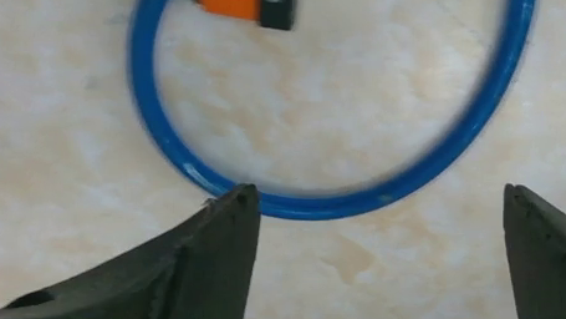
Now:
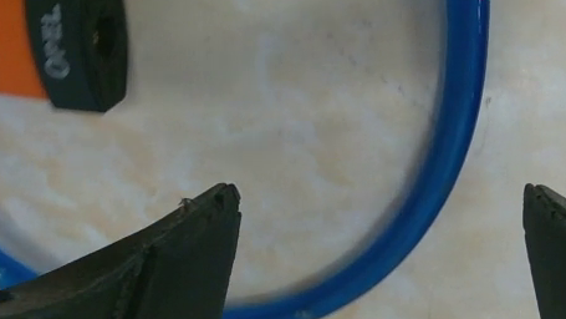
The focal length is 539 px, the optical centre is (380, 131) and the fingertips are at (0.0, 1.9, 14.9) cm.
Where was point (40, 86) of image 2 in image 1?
[254, 10]
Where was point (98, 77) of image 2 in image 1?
[293, 5]
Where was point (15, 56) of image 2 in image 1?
out of view
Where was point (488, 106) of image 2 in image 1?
[527, 46]
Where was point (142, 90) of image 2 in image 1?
[302, 21]
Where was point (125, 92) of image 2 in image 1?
[293, 21]
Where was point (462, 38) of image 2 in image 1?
[518, 4]
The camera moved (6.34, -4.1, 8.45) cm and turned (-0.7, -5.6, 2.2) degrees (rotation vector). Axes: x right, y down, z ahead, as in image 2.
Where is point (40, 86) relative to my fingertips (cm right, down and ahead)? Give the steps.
Same point in image 1: (254, 10)
Lens distortion: small
With the camera's turn undone = (254, 10) rotated by (0.7, 5.6, -2.2) degrees = (304, 9)
Shift in x = 304 - 40 = 264 px
Pixels from centre = 304 - 380 = -76 px
Depth = (focal length × move right - pixels from centre × move ahead) / shift = (539 × 6.34 - (-76) × 8.45) / 264 = (3417.26 - (-642.2)) / 264 = 4059.46 / 264 = 15.4 cm
Right of the camera = (x - centre x) × depth / focal length = (40 - 380) × 15.4 / 539 = -9.7 cm
Down from the camera = (y - centre y) × depth / focal length = (86 - 131) × 15.4 / 539 = -1.3 cm
Offset = (right, down, depth) - fingertips = (-9.7, -1.3, 15.4) - (0.0, 1.9, 14.9) = (-9.7, -3.2, 0.5) cm
Between the fingers? no
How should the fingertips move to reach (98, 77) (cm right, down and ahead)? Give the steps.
Same point in image 1: (293, 5)
Lens distortion: small
With the camera's turn undone = (293, 5) rotated by (0.7, 5.6, -2.2) degrees = (341, 2)
Shift in x = 341 - 98 = 243 px
Pixels from centre = 341 - 380 = -39 px
Depth = (focal length × move right - pixels from centre × move ahead) / shift = (539 × 6.34 - (-39) × 8.45) / 243 = (3417.26 - (-329.55)) / 243 = 3746.81 / 243 = 15.4 cm
Right of the camera = (x - centre x) × depth / focal length = (98 - 380) × 15.4 / 539 = -8.1 cm
Down from the camera = (y - centre y) × depth / focal length = (77 - 131) × 15.4 / 539 = -1.5 cm
Offset = (right, down, depth) - fingertips = (-8.1, -1.5, 15.4) - (0.0, 1.9, 14.9) = (-8.1, -3.4, 0.5) cm
Between the fingers? no
